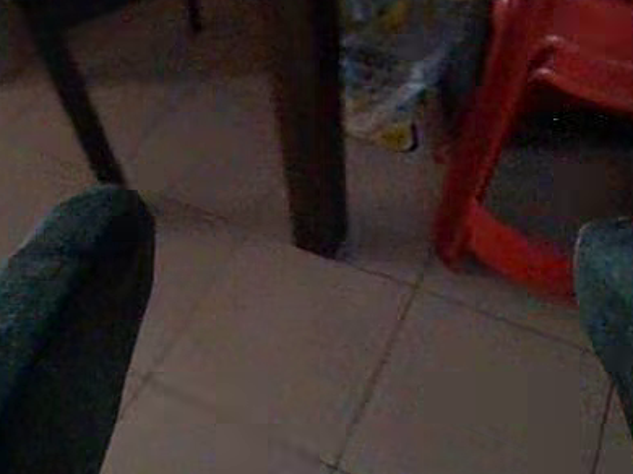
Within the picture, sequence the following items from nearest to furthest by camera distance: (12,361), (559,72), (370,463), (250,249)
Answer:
(12,361) < (559,72) < (370,463) < (250,249)

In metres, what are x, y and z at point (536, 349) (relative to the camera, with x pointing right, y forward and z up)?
(0.296, 0.893, -0.151)

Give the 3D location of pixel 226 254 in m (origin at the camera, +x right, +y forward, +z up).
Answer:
(-0.136, 1.009, -0.025)

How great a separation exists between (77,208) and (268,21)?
24.89 inches

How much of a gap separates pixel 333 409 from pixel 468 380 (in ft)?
0.59

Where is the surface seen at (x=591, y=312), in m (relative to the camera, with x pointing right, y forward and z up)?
(0.040, 0.096, -0.011)

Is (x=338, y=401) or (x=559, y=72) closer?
(x=559, y=72)

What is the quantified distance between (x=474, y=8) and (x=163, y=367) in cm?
64.6

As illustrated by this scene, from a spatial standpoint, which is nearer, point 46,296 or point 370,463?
point 46,296

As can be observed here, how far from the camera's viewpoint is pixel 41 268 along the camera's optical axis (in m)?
0.07

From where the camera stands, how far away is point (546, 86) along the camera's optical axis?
777mm

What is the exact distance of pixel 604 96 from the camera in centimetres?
63.7

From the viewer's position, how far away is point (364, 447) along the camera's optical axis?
2.743ft

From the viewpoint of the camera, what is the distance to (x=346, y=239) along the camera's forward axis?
1.01 meters

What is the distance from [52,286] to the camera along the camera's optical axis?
7.2cm

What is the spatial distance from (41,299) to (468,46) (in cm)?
94.6

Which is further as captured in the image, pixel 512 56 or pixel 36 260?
pixel 512 56

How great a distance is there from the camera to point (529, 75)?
2.255 ft

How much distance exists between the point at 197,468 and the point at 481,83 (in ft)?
1.91

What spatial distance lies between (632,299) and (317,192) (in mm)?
792

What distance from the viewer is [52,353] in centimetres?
6.7

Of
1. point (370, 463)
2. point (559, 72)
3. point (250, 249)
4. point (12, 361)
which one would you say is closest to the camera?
point (12, 361)

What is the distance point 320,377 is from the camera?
890 millimetres
